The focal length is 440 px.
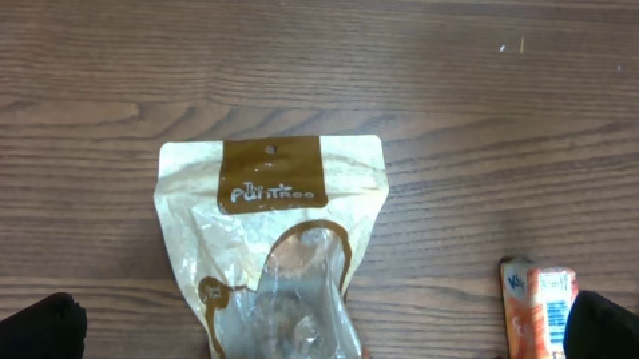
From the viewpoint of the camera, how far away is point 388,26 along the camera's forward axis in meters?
0.331

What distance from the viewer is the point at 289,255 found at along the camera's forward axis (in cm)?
27.5

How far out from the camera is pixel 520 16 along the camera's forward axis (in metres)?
0.342

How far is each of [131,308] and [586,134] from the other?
35.5 cm

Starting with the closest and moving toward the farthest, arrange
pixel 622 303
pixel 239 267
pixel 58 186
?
pixel 239 267, pixel 58 186, pixel 622 303

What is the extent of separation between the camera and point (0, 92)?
29.9 centimetres

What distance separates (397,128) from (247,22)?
138mm

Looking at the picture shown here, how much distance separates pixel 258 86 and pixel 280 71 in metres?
0.019

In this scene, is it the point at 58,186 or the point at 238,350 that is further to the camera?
the point at 58,186

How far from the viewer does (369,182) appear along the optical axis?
295 mm

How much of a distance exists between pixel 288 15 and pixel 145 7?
0.350 feet

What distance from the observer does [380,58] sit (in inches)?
12.87

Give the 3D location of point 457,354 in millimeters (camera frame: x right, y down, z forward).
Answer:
(96, 121, 306)

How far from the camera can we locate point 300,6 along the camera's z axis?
12.86 inches

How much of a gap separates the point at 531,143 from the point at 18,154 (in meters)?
0.371

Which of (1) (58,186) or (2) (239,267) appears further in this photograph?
(1) (58,186)

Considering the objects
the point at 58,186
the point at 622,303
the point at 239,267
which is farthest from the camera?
the point at 622,303

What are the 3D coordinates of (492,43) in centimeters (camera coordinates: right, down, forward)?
(13.5, -10.7, 33.6)

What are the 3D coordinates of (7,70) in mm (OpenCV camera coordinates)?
(-223, -78, 301)

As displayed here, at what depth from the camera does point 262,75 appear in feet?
1.041

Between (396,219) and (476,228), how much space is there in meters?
0.059

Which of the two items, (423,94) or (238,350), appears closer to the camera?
(238,350)

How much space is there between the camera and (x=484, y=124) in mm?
328
